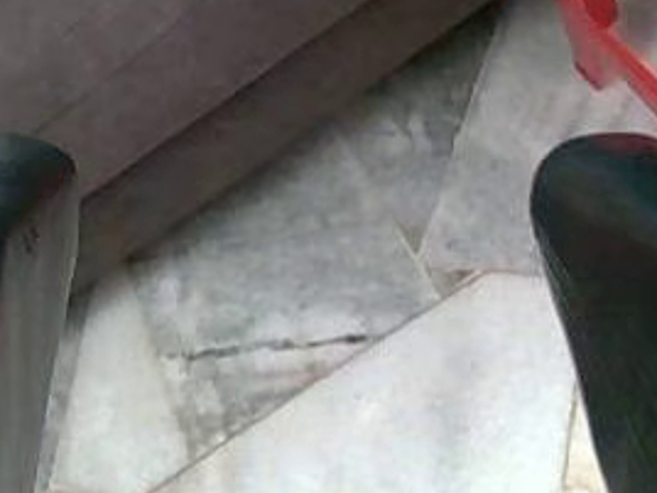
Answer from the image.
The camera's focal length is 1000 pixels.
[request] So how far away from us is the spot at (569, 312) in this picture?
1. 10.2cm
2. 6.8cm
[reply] 1. 10.2cm
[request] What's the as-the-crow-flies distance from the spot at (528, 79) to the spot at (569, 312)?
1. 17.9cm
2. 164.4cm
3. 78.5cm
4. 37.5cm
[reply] 3. 78.5cm
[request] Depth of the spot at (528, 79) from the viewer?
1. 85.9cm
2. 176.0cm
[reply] 1. 85.9cm
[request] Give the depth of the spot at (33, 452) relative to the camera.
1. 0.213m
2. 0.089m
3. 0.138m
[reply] 2. 0.089m
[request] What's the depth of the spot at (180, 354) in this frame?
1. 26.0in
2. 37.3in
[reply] 2. 37.3in
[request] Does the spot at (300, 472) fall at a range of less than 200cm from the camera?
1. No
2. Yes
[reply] 2. Yes
